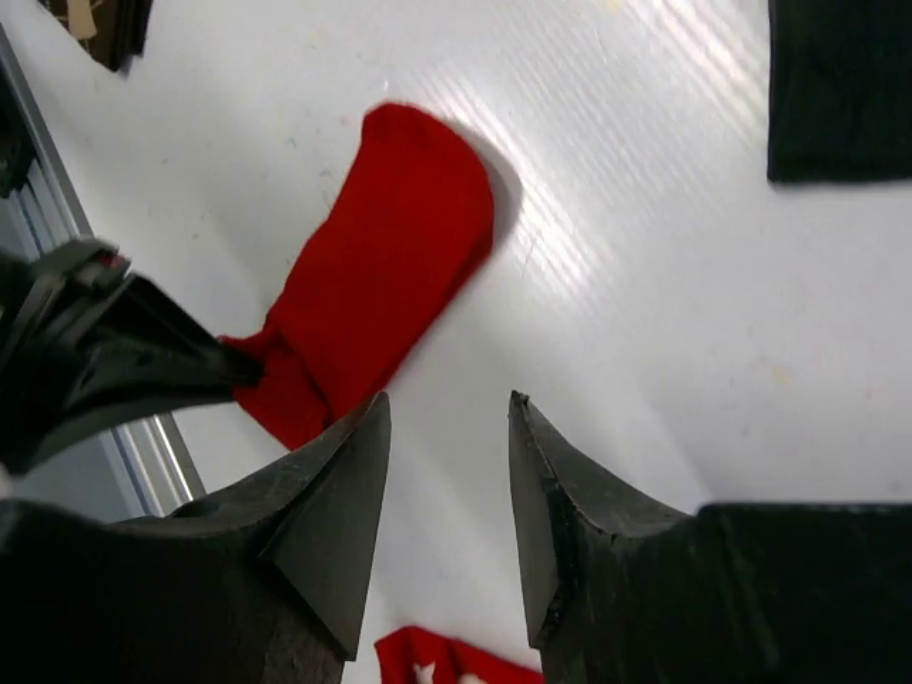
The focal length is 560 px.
The red sock at 406,231, left of the hand or right of it? Left.
What forward distance along the gripper's pointing direction separates the fingertips from the red sock at 406,231 in cm? Around 11.4 centimetres to go.
If the gripper were to line up with the soft black fabric sock at 841,70, would it shift left or right? Right, that's it.
What forward advance puts the fingertips level with the soft black fabric sock at 841,70 in cm? Roughly 7.5 centimetres ahead of the tips.
